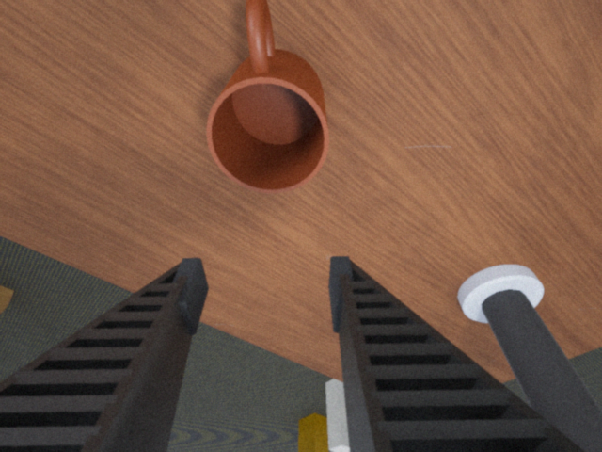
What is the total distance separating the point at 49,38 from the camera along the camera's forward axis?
0.230 meters

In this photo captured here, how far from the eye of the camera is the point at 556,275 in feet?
1.250

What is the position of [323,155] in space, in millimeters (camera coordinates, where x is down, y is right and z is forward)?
(-45, 14, 203)

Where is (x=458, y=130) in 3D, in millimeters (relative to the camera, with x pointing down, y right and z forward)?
(-81, 133, 270)

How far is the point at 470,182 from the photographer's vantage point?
30.1 cm

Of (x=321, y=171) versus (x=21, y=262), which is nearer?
(x=321, y=171)

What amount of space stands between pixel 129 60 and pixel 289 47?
0.120 meters

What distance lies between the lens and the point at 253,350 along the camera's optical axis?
2197 mm

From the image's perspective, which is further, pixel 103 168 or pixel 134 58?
pixel 103 168

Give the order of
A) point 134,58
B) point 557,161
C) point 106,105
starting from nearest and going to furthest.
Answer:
point 134,58
point 106,105
point 557,161

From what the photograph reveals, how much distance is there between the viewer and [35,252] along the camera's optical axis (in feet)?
5.332

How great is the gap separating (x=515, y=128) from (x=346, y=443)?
238.2 cm

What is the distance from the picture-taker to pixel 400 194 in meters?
0.311

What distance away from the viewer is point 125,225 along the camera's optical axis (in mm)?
341

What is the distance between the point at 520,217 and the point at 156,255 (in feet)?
1.299

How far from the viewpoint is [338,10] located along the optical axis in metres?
0.218

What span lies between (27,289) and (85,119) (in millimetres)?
2111
